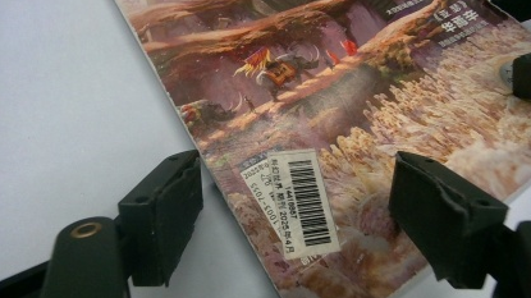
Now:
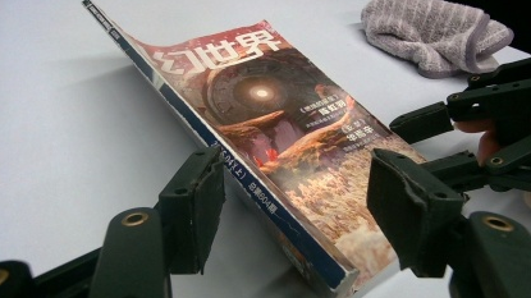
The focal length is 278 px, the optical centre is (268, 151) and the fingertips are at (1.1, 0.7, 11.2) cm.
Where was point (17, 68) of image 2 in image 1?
out of view
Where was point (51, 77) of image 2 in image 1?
out of view
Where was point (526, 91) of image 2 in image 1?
out of view
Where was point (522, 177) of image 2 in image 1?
out of view
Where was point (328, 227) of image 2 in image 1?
[435, 140]
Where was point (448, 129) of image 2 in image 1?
out of view
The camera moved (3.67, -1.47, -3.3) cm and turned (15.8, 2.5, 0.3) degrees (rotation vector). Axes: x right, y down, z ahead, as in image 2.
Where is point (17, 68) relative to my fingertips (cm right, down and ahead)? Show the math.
In image 1: out of view, so can't triangulate
Depth by eye ≈ 22.6 cm
Right of the camera ≈ -20.7 cm
Down from the camera ≈ -6.9 cm
Offset = (right, down, depth) − fingertips = (-20.7, -6.9, 22.6) − (1.1, 0.7, 11.2) = (-21.8, -7.6, 11.4) cm
Is that point where the fingertips would close? no
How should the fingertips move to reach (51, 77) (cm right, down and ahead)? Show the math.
In image 1: out of view, so can't triangulate
Depth by eye ≈ 22.3 cm
Right of the camera ≈ -17.6 cm
Down from the camera ≈ -6.1 cm
Offset = (right, down, depth) − fingertips = (-17.6, -6.1, 22.3) − (1.1, 0.7, 11.2) = (-18.7, -6.8, 11.1) cm
Is that point where the fingertips would close? no
